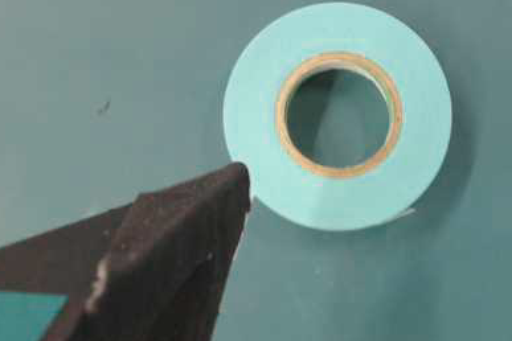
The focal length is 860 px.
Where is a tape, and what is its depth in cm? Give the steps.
Position in the image: (357, 38)
Edges: (224, 116), (450, 116)
Apparent span = 450 - 224 = 226 px
Physical span ≈ 5.3 cm
Depth = focal length × physical span / apparent span = 860 × 5.3 / 226 = 20.2 cm
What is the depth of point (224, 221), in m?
0.139
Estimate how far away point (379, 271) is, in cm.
21.2
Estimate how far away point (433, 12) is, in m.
0.218
